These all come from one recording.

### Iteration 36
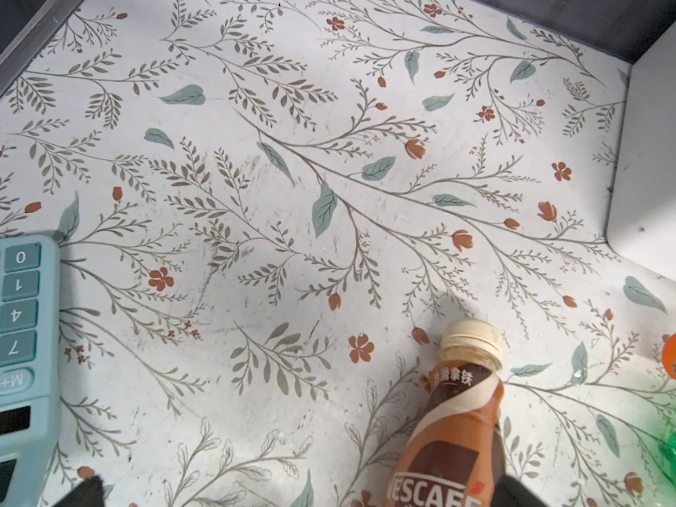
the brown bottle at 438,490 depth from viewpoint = 17 cm
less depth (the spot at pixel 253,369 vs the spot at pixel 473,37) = the spot at pixel 253,369

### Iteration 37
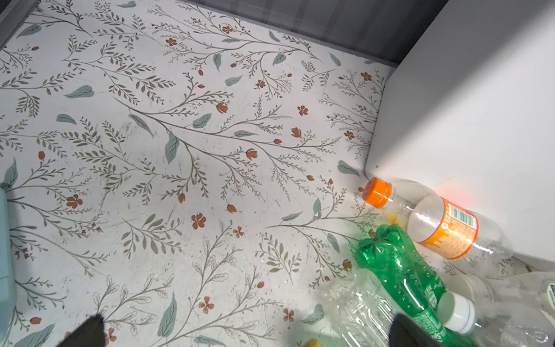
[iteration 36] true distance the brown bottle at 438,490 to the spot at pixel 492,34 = 35 cm
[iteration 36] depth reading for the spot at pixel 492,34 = 37 cm
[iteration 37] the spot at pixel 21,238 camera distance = 25 cm
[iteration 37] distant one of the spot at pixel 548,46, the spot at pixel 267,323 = the spot at pixel 267,323
